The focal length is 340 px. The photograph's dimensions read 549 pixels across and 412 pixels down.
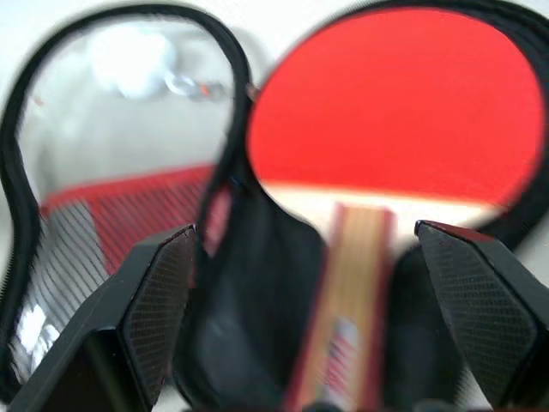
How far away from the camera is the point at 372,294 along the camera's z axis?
0.139 metres

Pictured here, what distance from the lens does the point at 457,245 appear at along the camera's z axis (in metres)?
0.082

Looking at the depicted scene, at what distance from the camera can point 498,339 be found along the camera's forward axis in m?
0.067

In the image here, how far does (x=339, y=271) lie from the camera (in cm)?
14.7

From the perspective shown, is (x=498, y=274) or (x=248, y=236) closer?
(x=498, y=274)

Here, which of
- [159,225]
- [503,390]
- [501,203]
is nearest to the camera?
[503,390]

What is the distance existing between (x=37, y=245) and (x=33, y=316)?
0.137 feet

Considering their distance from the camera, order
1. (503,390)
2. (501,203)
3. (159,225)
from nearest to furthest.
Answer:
(503,390)
(501,203)
(159,225)

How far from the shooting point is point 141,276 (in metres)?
0.068

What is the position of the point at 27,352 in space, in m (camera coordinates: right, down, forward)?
(-0.135, 0.080, 0.186)

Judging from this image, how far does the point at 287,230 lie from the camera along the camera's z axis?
0.178 m

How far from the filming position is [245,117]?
0.214 meters

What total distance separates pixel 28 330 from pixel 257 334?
13.5 centimetres

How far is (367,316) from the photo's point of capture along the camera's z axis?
0.135m

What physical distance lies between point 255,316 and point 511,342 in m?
0.121

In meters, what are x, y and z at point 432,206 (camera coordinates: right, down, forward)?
(0.072, -0.001, 0.150)

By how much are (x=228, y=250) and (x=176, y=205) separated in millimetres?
47

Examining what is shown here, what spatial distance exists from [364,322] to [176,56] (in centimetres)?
24.0

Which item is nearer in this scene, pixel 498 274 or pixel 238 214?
pixel 498 274

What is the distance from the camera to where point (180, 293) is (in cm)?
8.9

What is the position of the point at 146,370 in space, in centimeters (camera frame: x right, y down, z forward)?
(-2.4, 3.2, 6.6)

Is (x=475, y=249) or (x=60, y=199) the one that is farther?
(x=60, y=199)

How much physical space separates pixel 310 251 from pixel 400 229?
44mm
